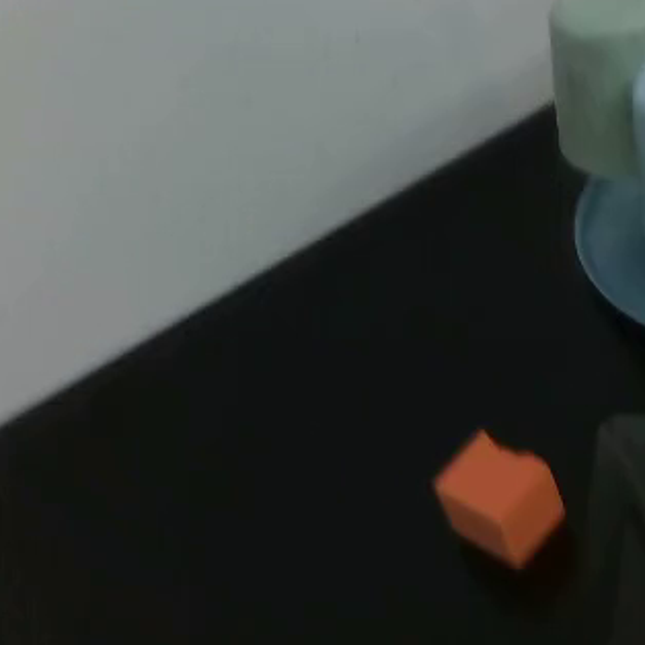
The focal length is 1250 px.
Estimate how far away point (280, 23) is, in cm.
72.5
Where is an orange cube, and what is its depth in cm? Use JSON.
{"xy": [500, 498], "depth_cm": 56.4}
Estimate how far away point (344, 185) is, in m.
0.802
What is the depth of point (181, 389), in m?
0.754
